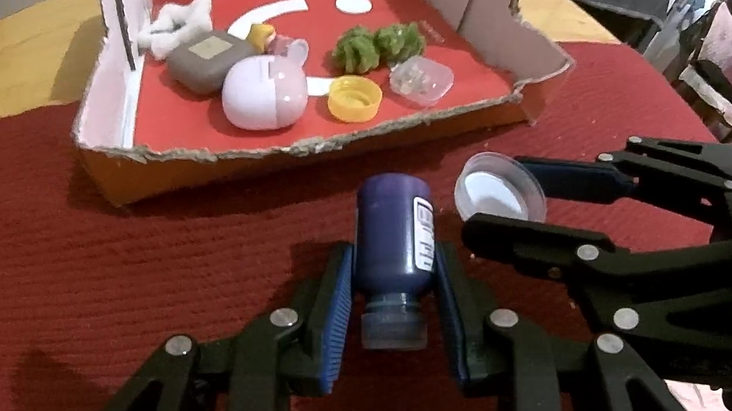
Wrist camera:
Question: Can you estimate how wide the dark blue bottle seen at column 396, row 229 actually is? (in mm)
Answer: around 25 millimetres

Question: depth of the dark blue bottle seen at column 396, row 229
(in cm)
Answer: around 10.9 centimetres

